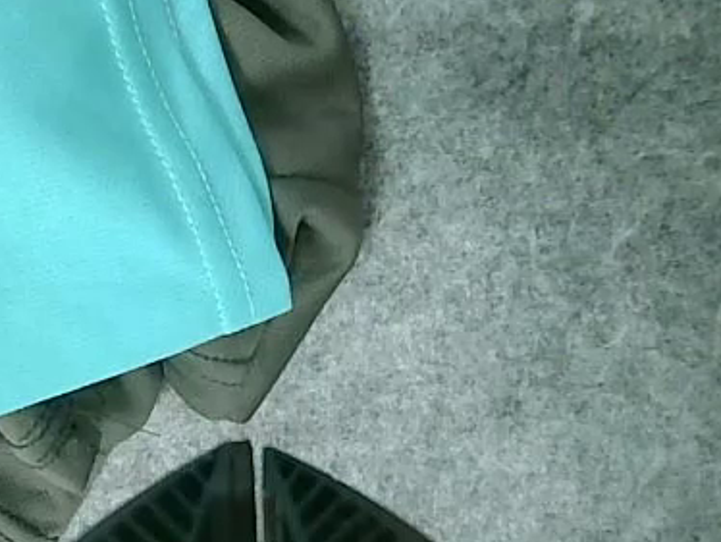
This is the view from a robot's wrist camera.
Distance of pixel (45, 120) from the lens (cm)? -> 16.6 cm
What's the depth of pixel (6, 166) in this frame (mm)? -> 163 mm
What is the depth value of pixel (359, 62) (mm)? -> 223 mm
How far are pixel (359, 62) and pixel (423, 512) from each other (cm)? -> 12.3 cm
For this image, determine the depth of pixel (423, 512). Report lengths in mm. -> 243 mm
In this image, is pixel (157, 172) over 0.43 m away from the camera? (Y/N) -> N
